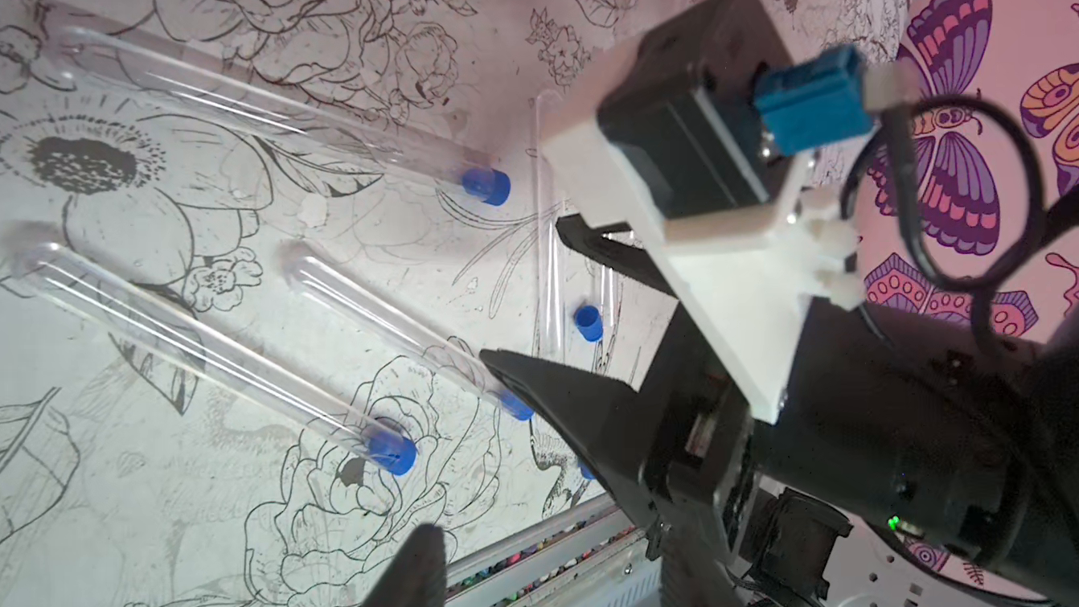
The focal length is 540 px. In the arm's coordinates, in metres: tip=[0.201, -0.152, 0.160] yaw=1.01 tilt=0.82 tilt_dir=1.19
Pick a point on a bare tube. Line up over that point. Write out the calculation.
Bare tube: at (55, 272)
Spot straight below the gripper: (249, 300)
Gap right in the picture ≈ -0.047 m
Gap up in the picture ≈ 0.024 m
Picture right, in the arm's axes = (cos(yaw), sin(yaw)) = (cos(1.01), sin(1.01)) = (0.532, 0.847)
Picture up, in the arm's axes = (-sin(yaw), cos(yaw)) = (-0.847, 0.532)
Move = gap right * picture right + gap up * picture up = -0.047 * (0.532, 0.847) + 0.024 * (-0.847, 0.532) = (-0.045, -0.027) m
New position = tip + move = (0.201, -0.152) + (-0.045, -0.027) = (0.156, -0.179) m
Distance to move = sqrt((-0.045)^2 + (-0.027)^2) = 0.052 m
Lined up before the move (within 0.02 m)? 0.052 >= 0.02, so no
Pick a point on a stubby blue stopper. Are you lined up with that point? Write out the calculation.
Stubby blue stopper: at (484, 182)
Spot straight below the gripper: (249, 300)
Gap right in the picture ≈ 0.099 m
Gap up in the picture ≈ 0.025 m
Picture right, in the arm's axes = (cos(yaw), sin(yaw)) = (cos(1.01), sin(1.01)) = (0.532, 0.847)
Picture up, in the arm's axes = (-sin(yaw), cos(yaw)) = (-0.847, 0.532)
Move = gap right * picture right + gap up * picture up = 0.099 * (0.532, 0.847) + 0.025 * (-0.847, 0.532) = (0.031, 0.097) m
New position = tip + move = (0.201, -0.152) + (0.031, 0.097) = (0.232, -0.055) m
Distance to move = sqrt(0.031^2 + 0.097^2) = 0.102 m
Lined up (within 0.02 m)? 0.102 >= 0.02, so no
